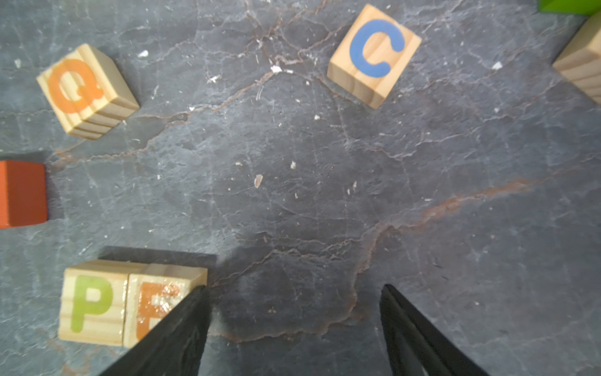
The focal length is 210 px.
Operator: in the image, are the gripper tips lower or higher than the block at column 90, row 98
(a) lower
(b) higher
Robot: a
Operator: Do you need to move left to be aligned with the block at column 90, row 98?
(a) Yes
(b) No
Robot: a
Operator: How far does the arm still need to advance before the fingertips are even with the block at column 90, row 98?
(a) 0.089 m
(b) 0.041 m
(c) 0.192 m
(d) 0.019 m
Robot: b
